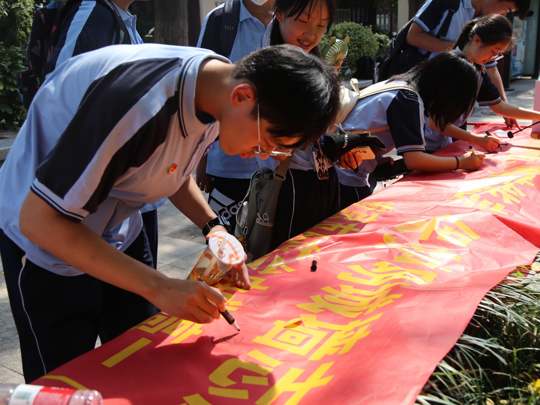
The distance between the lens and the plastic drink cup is 1.7 meters.
